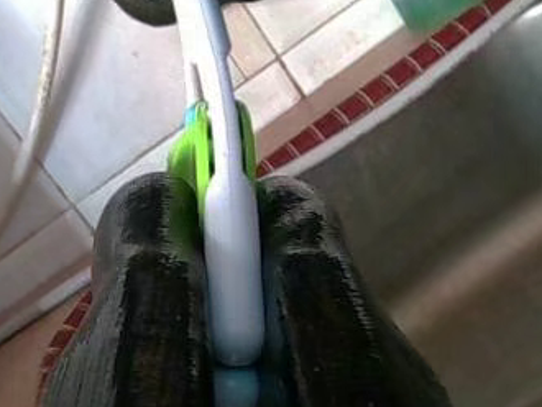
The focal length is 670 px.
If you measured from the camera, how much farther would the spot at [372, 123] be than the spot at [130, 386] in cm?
approx. 37.3 centimetres
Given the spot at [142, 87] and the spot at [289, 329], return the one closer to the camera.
the spot at [289, 329]
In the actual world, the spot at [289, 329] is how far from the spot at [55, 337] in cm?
approx. 36.9 centimetres
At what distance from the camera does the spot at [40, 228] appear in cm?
approx. 49.1 centimetres
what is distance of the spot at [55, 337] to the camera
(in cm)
approx. 40.3 centimetres
